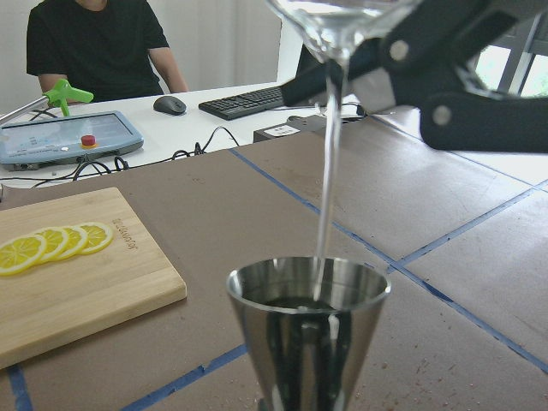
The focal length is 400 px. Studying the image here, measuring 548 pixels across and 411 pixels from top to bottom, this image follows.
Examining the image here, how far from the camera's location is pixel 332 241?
523 mm

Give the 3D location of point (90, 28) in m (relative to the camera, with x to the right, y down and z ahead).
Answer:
(-0.652, -0.635, 1.406)

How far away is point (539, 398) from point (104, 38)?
158.6cm

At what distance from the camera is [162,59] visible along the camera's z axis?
5.086 ft

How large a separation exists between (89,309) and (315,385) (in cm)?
32.1

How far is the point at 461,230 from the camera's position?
1.871 ft

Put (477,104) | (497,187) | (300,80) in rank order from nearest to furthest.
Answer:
(477,104)
(300,80)
(497,187)

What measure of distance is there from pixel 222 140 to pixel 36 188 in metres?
0.54

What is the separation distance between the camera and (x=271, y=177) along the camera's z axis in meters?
0.67

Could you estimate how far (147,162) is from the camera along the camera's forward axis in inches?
35.78

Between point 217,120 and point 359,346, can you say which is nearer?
point 359,346

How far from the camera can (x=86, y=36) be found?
1.41 meters

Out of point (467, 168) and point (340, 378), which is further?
point (467, 168)

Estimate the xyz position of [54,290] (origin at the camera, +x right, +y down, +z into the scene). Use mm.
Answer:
(-214, 81, 387)

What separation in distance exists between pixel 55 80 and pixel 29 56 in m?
0.12

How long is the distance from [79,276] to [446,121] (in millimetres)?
397

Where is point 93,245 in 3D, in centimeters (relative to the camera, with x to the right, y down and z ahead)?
(-20.2, 4.2, 44.4)

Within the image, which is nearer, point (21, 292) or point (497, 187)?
point (21, 292)

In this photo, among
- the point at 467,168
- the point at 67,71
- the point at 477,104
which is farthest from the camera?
the point at 67,71

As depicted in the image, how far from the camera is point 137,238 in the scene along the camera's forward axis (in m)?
0.47

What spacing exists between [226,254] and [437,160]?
50.8cm

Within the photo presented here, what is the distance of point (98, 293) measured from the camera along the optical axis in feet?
1.27

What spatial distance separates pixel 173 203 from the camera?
574 millimetres
